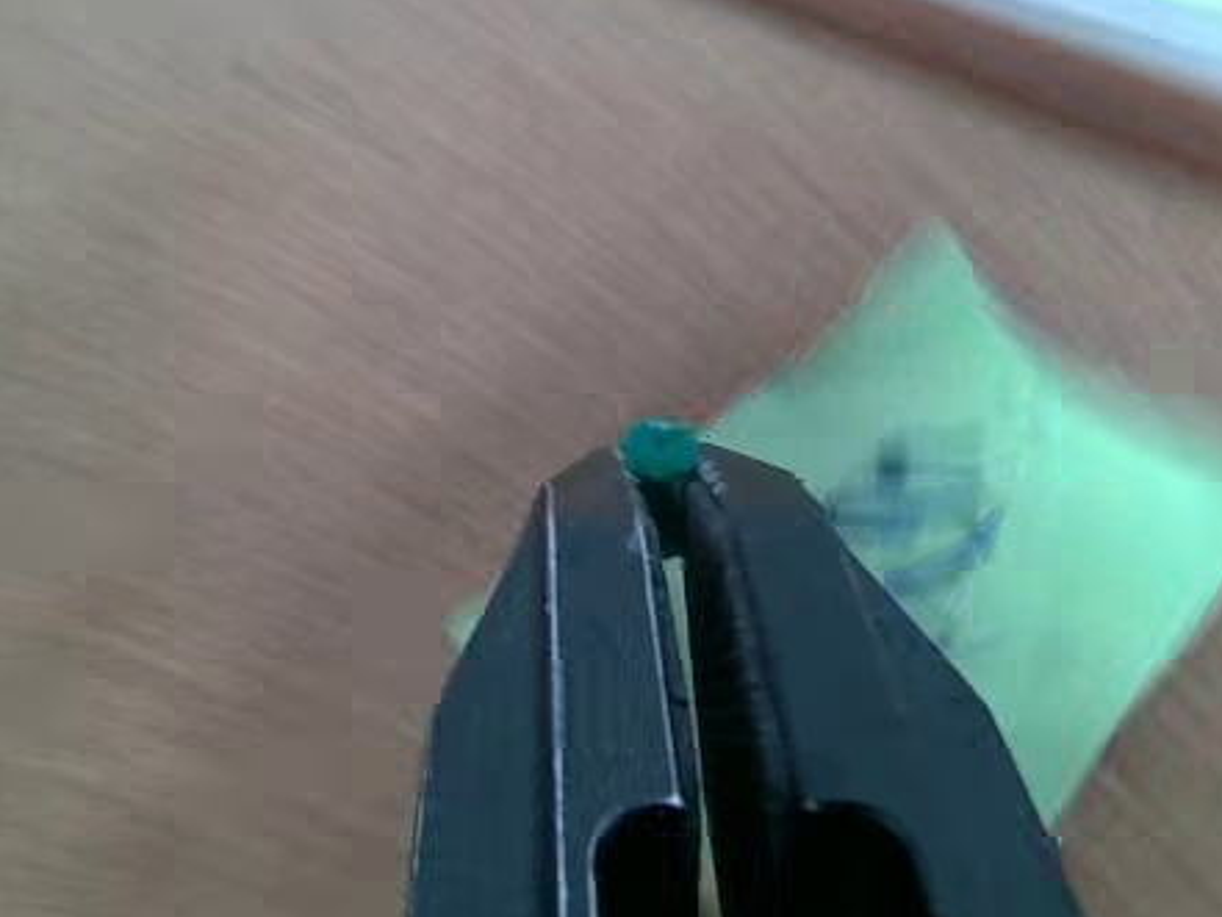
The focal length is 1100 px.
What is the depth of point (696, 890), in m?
0.062
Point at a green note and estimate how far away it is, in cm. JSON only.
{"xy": [1062, 522], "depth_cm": 12.0}
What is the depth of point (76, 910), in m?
0.116
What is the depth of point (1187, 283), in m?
0.143
